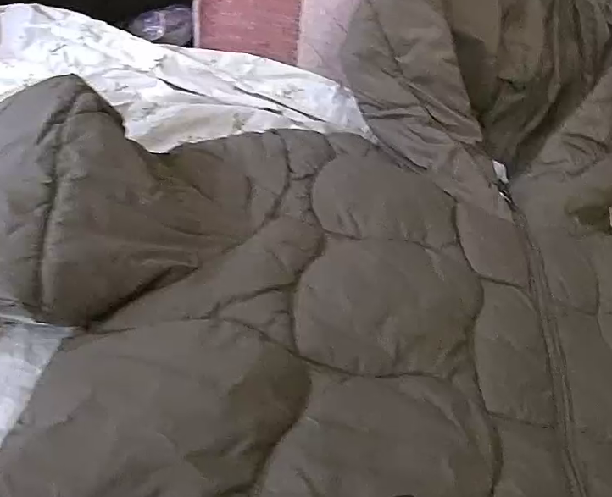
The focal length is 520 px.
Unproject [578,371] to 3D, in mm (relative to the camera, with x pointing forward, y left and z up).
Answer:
(273, -165, -61)

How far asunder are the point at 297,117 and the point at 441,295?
0.232 m

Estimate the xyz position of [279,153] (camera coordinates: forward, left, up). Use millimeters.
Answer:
(358, 16, 66)

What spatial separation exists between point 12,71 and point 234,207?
0.929ft

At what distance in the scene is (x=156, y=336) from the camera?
206 mm

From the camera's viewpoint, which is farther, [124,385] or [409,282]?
[409,282]

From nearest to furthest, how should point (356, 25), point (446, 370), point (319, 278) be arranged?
point (446, 370)
point (319, 278)
point (356, 25)

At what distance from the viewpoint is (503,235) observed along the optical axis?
0.347 m

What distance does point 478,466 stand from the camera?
0.201m

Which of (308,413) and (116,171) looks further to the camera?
(116,171)

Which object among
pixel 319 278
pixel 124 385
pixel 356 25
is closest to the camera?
pixel 124 385

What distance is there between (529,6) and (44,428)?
0.472 m

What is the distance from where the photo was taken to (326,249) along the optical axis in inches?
11.27

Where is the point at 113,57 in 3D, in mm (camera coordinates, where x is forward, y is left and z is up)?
(438, 165, 184)

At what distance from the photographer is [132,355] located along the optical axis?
0.196 metres

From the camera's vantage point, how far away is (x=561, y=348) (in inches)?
11.17

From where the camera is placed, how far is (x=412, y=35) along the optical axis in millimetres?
365

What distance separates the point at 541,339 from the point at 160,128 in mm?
311

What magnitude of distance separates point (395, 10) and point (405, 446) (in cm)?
30.4

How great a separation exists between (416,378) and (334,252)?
85mm

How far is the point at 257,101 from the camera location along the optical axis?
0.451 metres

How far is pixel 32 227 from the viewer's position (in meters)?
0.211
